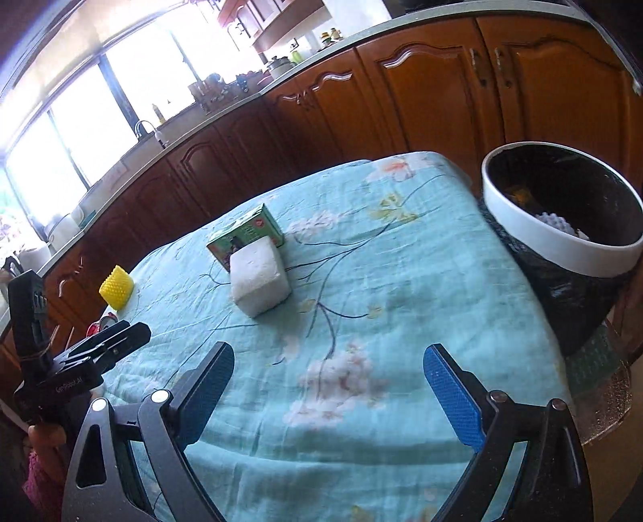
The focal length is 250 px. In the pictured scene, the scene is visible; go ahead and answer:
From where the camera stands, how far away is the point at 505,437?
4.5cm

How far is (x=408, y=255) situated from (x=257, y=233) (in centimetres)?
17.1

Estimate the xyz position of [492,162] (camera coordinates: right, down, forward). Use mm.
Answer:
(179, -122, 202)

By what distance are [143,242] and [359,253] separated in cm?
150.5

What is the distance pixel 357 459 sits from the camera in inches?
4.03

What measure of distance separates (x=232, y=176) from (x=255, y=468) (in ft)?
5.050

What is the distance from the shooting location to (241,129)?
125.7cm

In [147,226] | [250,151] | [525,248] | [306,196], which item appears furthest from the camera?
[250,151]

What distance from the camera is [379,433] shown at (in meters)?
0.109

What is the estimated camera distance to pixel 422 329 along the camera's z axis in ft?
0.469

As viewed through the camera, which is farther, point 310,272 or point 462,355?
point 310,272

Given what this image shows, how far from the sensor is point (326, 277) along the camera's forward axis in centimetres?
21.6

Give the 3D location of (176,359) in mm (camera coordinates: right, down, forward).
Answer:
(-164, 92, 224)

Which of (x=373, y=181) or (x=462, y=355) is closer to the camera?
(x=462, y=355)

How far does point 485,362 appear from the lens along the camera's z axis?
10.9 cm

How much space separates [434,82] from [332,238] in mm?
660

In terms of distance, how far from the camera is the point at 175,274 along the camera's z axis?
0.384m
